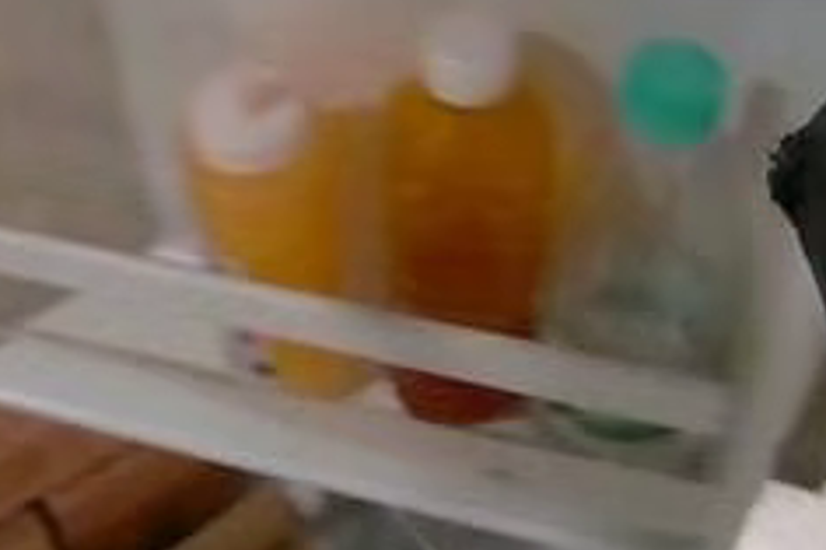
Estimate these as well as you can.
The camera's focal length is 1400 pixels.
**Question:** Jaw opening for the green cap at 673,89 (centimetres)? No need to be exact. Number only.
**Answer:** 3

